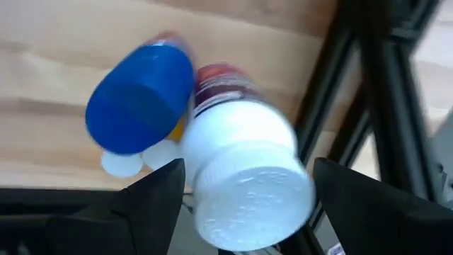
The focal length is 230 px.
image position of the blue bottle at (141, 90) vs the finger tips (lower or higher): higher
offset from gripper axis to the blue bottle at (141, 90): 5 cm left, then 3 cm up
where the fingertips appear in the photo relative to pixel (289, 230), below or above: above
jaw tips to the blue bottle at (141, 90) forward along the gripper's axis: 1 cm
